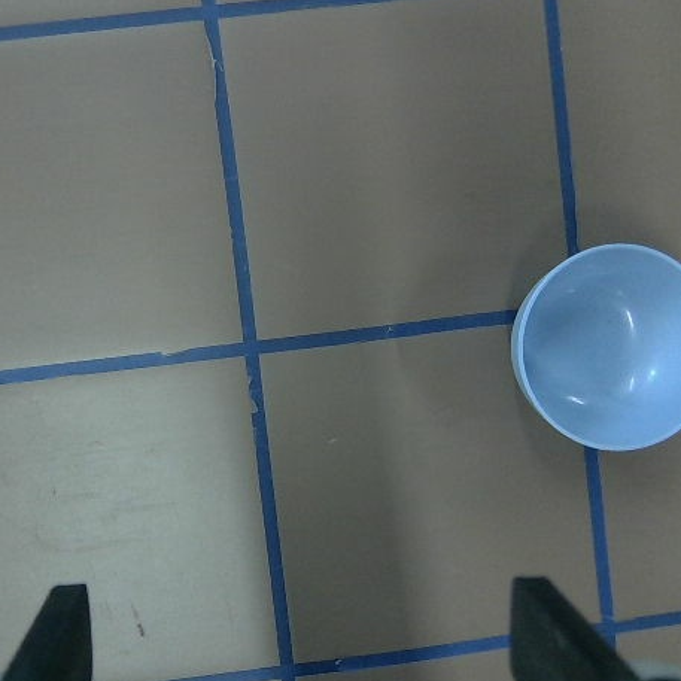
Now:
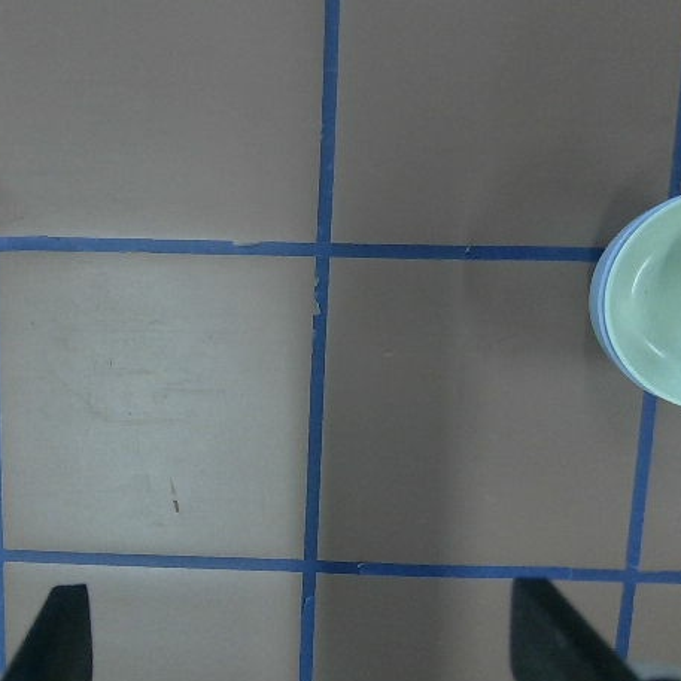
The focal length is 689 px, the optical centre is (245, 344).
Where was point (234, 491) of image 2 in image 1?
[198, 604]
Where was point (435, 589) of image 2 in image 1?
[418, 674]
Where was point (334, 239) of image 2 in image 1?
[260, 336]
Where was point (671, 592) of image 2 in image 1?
[649, 637]
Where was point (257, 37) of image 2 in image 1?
[157, 157]
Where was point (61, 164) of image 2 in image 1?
out of view
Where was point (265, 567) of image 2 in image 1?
[242, 679]
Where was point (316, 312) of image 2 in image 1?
[254, 409]
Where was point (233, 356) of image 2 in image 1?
[177, 466]
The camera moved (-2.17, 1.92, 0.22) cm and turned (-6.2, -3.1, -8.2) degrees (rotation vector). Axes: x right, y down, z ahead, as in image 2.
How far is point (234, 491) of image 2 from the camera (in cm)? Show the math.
Match in image 1: (198, 604)
Lens distortion: small
Corrected for the turn = (198, 604) rotated by (6.2, 3.1, 8.2) degrees = (206, 515)
Parallax in x = 206 - 234 = -28 px
Pixels from centre = 206 - 245 = -39 px
Depth = (focal length * move right - pixels from centre * move ahead) / parallax = (689 * (-2.17) - (-39) * 0.22) / (-28) = (-1495.13 - (-8.58)) / (-28) = -1486.55 / (-28) = 53.1 cm
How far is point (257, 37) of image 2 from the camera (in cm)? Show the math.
Match in image 1: (157, 157)
Lens distortion: small
Corrected for the turn = (157, 157) rotated by (6.2, 3.1, 8.2) degrees = (226, 67)
Parallax in x = 226 - 257 = -31 px
Pixels from centre = 226 - 245 = -19 px
Depth = (focal length * move right - pixels from centre * move ahead) / parallax = (689 * (-2.17) - (-19) * 0.22) / (-31) = (-1495.13 - (-4.18)) / (-31) = -1490.95 / (-31) = 48.1 cm
